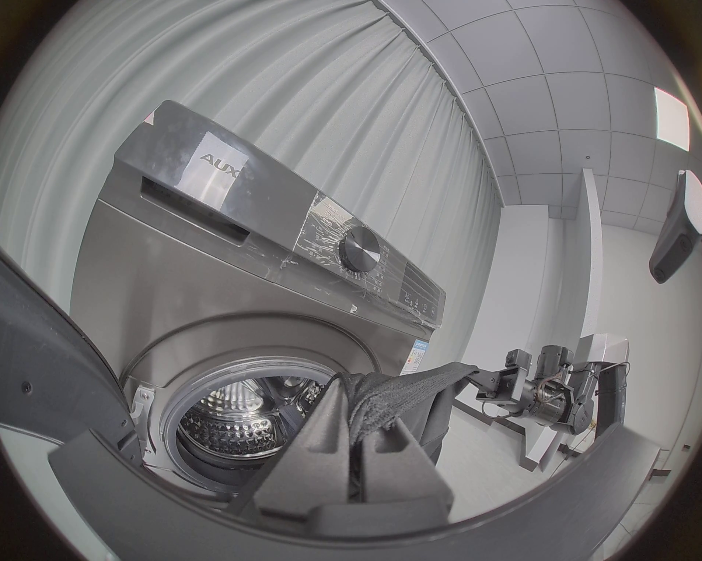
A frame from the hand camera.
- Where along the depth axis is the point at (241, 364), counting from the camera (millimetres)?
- The depth is 196 millimetres.
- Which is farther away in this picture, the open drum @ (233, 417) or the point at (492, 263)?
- The point at (492, 263) is the more distant one.
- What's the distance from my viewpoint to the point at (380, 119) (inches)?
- Maybe 33.8 inches.
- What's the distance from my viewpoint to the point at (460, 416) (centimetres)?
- Roughly 166.1 centimetres from the viewpoint.
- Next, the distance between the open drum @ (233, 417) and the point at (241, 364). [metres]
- About 0.424 metres.
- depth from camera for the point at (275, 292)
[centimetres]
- That's 20.2 centimetres.
